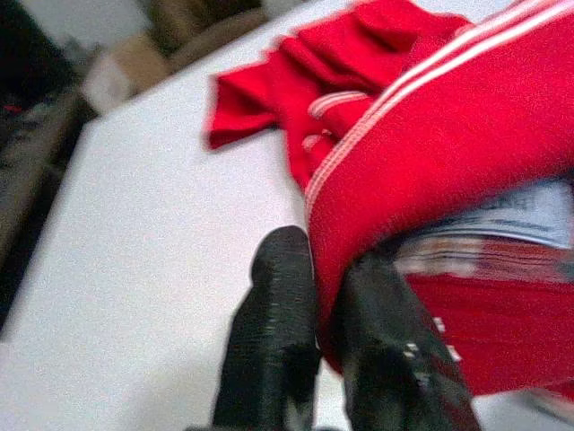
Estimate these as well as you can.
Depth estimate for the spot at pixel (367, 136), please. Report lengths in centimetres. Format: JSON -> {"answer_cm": 9.2}
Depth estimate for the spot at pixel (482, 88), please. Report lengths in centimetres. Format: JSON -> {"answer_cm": 8.6}
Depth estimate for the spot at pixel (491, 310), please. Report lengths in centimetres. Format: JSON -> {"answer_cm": 9.6}
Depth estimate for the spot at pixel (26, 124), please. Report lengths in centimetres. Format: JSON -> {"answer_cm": 103.7}
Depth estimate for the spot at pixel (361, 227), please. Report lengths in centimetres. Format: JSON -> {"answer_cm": 7.5}
